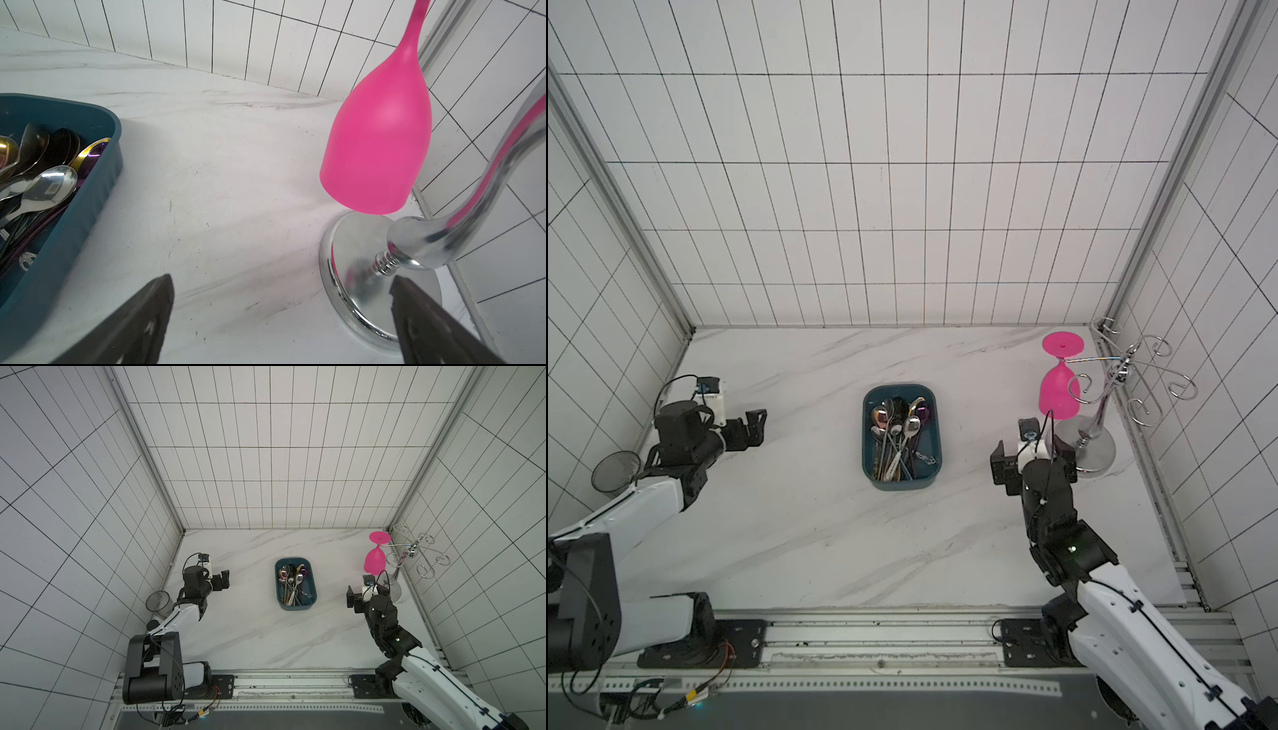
Q1. Going 7 centimeters along the direction the fingers point: short of the pink goblet near column 377, row 147 still?
A1. yes

Q2. Looking at this frame, should the TCP go left to align with the pink goblet near column 377, row 147?
A2. no

Q3. If I wanted my jaws lined up with the box near column 80, row 203, how far would I slide sideways in centimetres?
A3. Relative to the jaws, the side-to-side position of the box near column 80, row 203 is 18.0 centimeters left.

Q4. How far must you still advance to be level with the box near column 80, row 203 in centimetres?
A4. The fingertips would draw even with the box near column 80, row 203 after a forward move of 10.2 centimeters.

